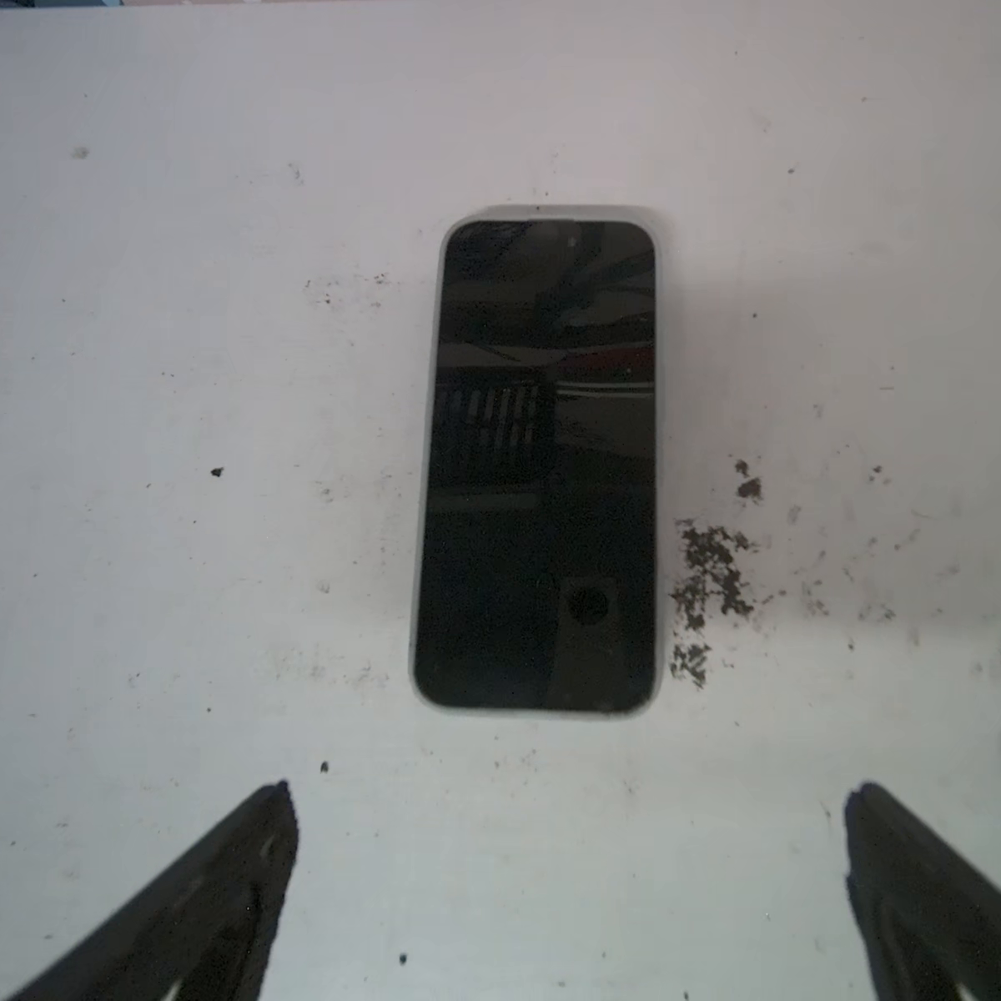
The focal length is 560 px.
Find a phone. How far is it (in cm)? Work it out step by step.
Position in the image: (537, 571)
Opposite edges: (533, 709), (550, 212)
Span in the image = √((550 - 533)² + (709 - 212)²) = 497 px
Real span ≈ 14.9 cm
Distance = focal length · real span / span in the image = 560 · 14.9 / 497 = 16.8 cm
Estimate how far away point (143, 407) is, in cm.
19.1
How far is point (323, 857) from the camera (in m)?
0.16
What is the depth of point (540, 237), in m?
0.19
